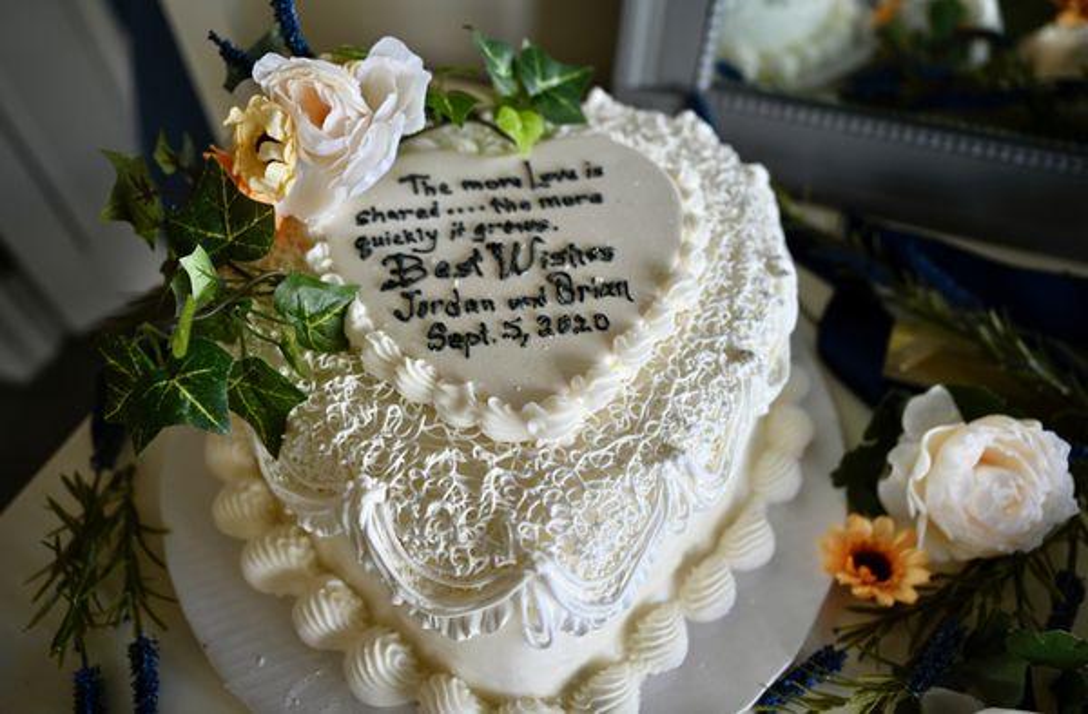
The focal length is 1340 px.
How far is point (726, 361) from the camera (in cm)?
49.9
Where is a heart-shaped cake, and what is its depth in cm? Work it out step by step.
Position in the image: (532, 428)
Edges: (363, 700), (706, 129)
Span in the image = √((706 − 363)² + (700 − 129)²) = 666 px
Actual span ≈ 24.9 cm
Distance from the camera = focal length × actual span / span in the image = 1340 × 24.9 / 666 = 50.1 cm
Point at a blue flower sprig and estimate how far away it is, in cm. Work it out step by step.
Position in the image: (102, 584)
Edges: (97, 472), (104, 709)
Span in the image = √((104 − 97)² + (709 − 472)²) = 237 px
Actual span ≈ 9.8 cm
Distance from the camera = focal length × actual span / span in the image = 1340 × 9.8 / 237 = 55.4 cm
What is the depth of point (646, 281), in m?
0.51
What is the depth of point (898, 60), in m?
0.68
